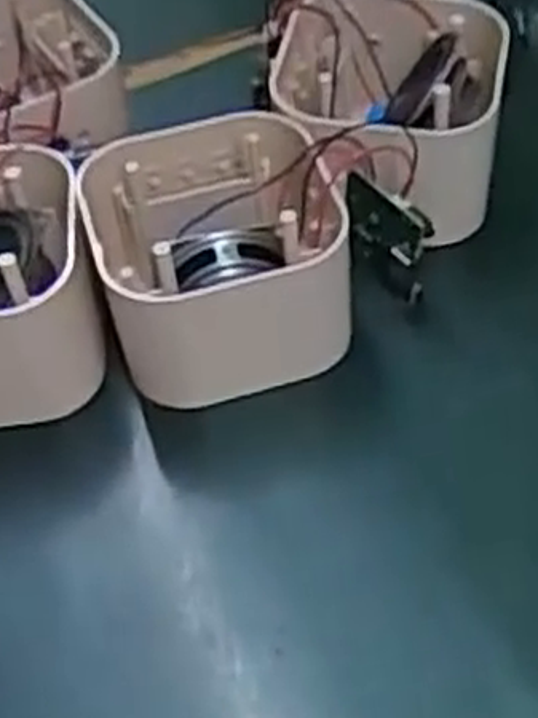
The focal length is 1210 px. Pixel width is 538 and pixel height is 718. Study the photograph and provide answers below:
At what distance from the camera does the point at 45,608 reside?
405 mm

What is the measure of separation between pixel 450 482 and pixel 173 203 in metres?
0.151

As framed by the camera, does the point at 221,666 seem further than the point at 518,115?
No

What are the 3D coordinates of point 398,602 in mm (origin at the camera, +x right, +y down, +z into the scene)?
(43, 81, 393)

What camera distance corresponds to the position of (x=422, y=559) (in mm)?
402

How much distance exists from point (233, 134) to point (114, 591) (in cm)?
18.0

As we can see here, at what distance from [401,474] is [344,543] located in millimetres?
35

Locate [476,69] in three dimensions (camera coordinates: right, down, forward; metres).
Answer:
(0.084, -0.117, 0.494)

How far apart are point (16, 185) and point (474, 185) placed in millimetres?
173

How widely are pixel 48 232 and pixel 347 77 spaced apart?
15.2 cm

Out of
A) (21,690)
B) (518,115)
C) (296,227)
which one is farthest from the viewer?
(518,115)

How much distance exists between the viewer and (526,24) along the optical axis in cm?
58.5

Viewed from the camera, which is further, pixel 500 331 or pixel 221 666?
pixel 500 331

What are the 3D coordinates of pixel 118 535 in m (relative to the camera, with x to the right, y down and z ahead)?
(-0.052, 0.062, 0.426)

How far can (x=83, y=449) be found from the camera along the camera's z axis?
0.450 meters

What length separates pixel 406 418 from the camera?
44.7 cm

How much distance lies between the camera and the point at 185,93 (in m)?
0.585

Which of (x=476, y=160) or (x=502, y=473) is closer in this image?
(x=502, y=473)

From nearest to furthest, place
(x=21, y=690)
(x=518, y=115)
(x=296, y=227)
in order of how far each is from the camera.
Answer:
(x=21, y=690), (x=296, y=227), (x=518, y=115)

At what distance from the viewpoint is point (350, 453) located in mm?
441

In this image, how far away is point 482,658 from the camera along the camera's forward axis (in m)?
0.377

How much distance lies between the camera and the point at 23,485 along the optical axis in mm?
443

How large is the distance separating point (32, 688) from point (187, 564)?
65 mm
